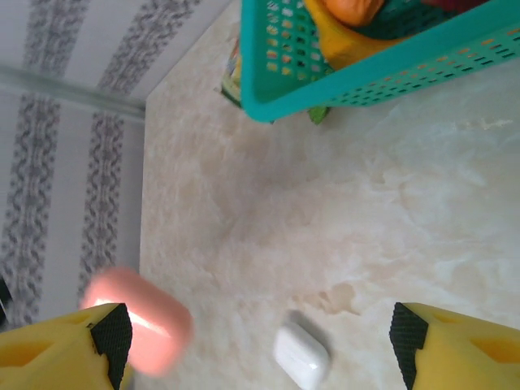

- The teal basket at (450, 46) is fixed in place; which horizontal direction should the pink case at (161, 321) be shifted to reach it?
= right
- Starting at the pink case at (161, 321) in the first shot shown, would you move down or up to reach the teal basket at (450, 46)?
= up
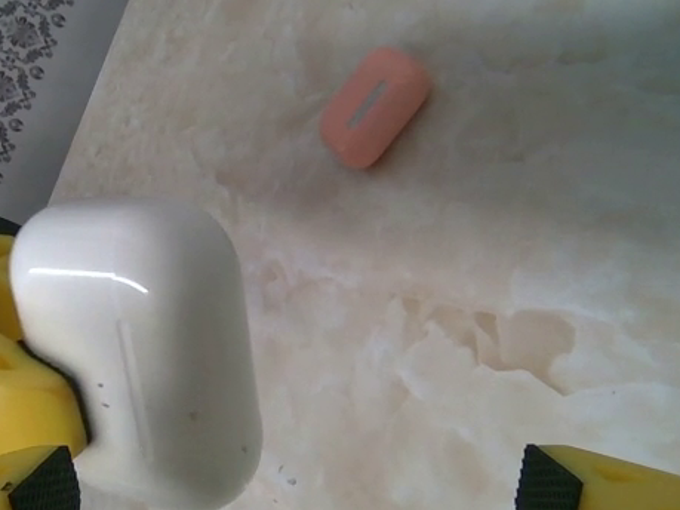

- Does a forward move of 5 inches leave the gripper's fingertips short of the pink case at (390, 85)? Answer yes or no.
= yes
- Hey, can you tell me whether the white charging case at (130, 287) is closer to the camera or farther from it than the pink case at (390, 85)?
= closer
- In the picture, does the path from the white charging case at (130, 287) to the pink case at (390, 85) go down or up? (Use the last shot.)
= up
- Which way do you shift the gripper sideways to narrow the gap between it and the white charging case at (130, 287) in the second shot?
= left
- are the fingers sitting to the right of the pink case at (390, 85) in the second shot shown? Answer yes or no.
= no
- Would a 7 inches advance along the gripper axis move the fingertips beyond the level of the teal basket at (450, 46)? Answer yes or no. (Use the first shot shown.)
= yes
